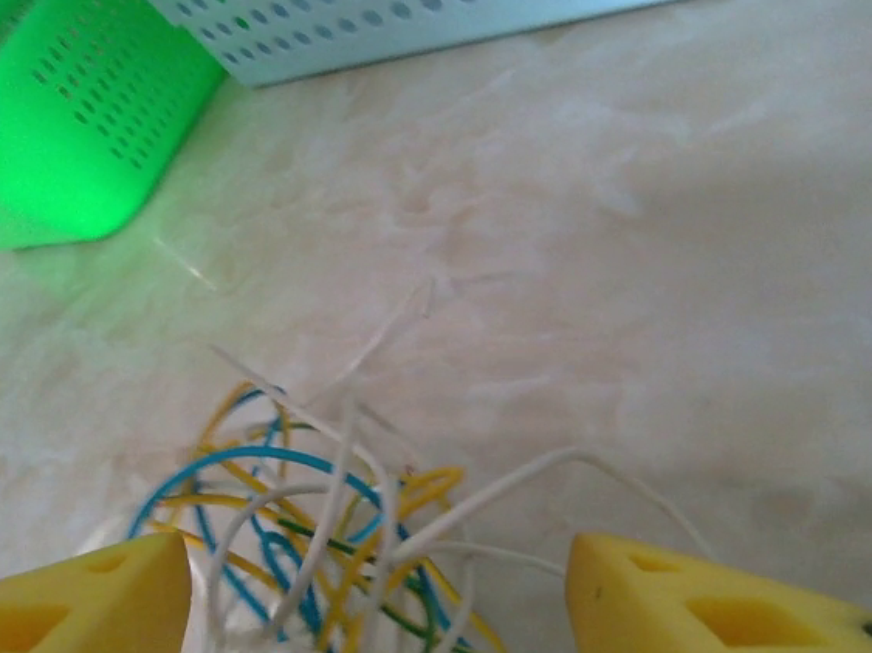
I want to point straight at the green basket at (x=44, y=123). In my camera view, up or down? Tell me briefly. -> Up, in its own frame.
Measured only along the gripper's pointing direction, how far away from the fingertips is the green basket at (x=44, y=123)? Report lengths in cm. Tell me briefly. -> About 22.3 cm, forward only.
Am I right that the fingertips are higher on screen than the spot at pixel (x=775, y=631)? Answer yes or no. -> Yes.
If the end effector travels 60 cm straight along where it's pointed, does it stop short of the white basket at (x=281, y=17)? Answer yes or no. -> No.
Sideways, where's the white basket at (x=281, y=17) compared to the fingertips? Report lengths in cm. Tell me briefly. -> 4.2 cm left.
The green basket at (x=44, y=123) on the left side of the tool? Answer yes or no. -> Yes.
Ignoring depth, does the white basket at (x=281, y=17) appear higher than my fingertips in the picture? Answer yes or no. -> Yes.
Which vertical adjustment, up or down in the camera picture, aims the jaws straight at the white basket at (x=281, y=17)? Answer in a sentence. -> I'd say up.
